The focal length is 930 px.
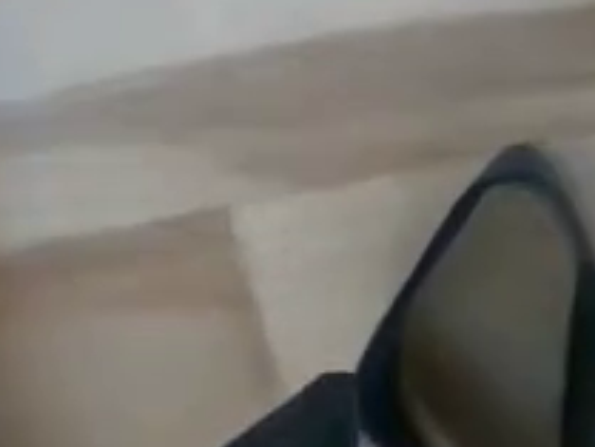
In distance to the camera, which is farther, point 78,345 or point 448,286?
point 78,345

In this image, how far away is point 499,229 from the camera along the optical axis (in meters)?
0.12

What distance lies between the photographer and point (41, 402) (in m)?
0.15

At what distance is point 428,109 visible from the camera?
0.12 metres

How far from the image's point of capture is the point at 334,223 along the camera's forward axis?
0.421ft

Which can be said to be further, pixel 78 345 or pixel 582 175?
pixel 78 345

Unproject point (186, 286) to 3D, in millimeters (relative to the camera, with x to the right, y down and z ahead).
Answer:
(-16, 9, 137)

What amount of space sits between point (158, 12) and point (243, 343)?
4.8cm

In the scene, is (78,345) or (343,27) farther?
(78,345)

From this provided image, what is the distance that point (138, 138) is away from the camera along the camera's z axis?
0.13m

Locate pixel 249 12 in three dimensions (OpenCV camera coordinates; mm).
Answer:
(-6, -28, 124)

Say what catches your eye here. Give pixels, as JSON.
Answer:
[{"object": "small dark band", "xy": [496, 363]}]

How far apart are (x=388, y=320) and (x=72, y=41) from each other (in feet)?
0.19

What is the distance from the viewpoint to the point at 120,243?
13.9 centimetres

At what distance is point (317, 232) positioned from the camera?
12.9 centimetres

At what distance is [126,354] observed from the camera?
0.471 ft

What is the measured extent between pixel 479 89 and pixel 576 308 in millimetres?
32

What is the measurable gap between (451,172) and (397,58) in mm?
16
